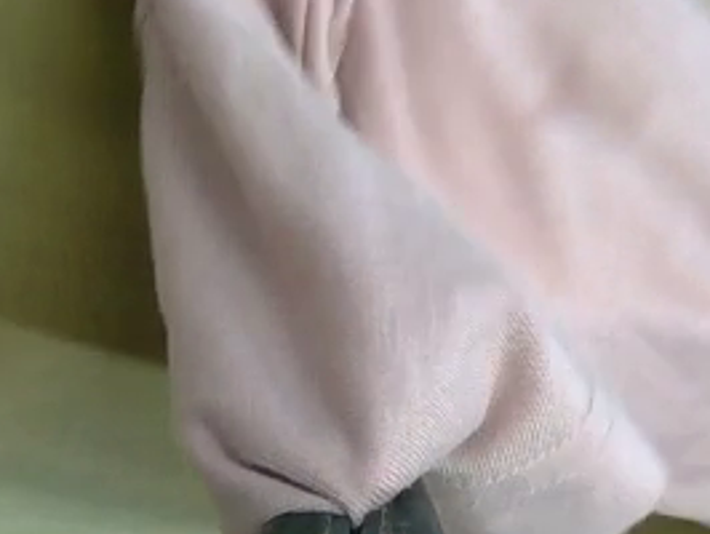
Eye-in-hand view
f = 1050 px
The surface at (527, 180) sits 30.7 cm from the camera.
The distance from the camera to the surface at (596, 348) is 31.9 cm.
The estimated depth of the surface at (492, 150) from the camera is 29.9 cm.
Between the surface at (249, 497) and the surface at (28, 62), the nearer to the camera turns out to be the surface at (249, 497).
The camera's distance to the surface at (100, 126) comes out to 24.7 cm.
The camera's distance to the surface at (529, 343) comes out to 16.6 cm.
The distance from the surface at (529, 343) to the surface at (492, 150) is 14.0 cm.
Taking depth into account, the surface at (527, 180) and the surface at (28, 62) are 14.2 cm apart.
